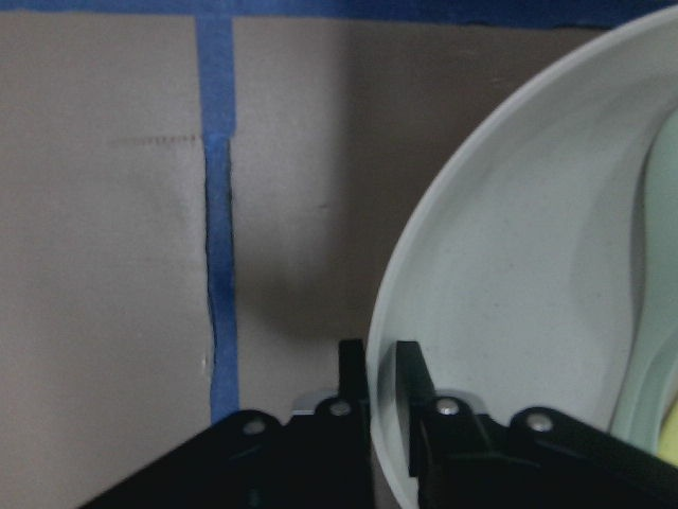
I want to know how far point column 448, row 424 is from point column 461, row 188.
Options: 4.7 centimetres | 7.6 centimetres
7.6 centimetres
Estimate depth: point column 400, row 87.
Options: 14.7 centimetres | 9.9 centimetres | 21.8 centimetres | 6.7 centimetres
14.7 centimetres
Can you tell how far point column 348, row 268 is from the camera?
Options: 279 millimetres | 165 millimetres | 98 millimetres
165 millimetres
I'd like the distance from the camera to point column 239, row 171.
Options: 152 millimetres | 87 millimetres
152 millimetres
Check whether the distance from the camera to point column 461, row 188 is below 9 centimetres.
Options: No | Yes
No
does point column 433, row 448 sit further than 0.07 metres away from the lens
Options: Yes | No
Yes
